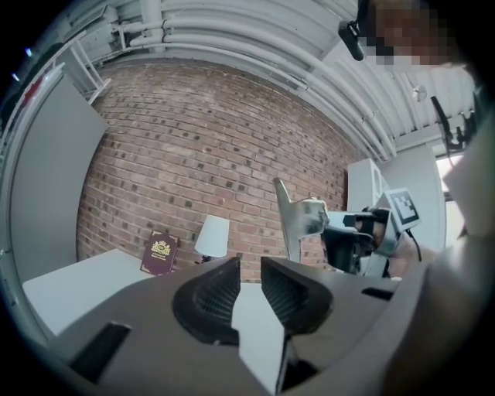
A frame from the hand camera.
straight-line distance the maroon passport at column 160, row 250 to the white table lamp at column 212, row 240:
30.1cm
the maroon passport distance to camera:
48.3cm
